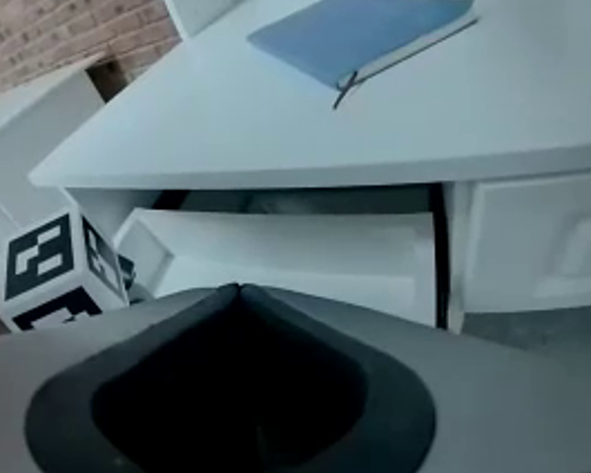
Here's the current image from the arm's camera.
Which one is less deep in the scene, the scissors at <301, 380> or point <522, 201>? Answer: Not found.
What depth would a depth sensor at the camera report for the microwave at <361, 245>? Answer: Not visible.
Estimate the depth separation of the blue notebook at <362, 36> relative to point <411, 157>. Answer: 8.7 cm.
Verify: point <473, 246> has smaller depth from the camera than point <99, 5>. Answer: Yes.
